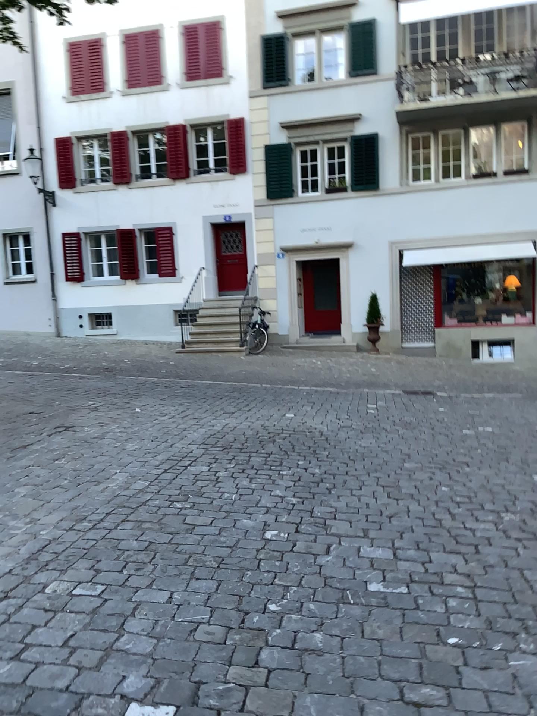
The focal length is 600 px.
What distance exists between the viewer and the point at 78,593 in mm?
2672

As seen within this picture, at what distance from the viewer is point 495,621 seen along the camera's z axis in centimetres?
246

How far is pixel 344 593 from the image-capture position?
8.80ft

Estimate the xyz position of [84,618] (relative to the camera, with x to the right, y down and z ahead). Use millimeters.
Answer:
(-757, 1105, 2463)

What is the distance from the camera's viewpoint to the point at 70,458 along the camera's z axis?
15.9ft

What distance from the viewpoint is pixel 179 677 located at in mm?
2084

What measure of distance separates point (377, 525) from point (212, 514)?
1.00 m

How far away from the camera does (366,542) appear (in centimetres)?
325

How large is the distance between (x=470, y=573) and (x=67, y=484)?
2.75 meters

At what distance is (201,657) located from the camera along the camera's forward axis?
220cm

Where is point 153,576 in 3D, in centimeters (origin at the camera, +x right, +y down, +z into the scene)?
(-54, 108, 284)

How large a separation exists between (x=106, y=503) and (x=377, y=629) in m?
2.07

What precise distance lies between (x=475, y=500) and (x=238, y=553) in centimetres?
175

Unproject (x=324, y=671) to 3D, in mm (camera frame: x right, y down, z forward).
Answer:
(203, 1141, 2121)

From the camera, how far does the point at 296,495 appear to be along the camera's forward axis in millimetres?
4078

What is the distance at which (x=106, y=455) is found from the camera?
195 inches
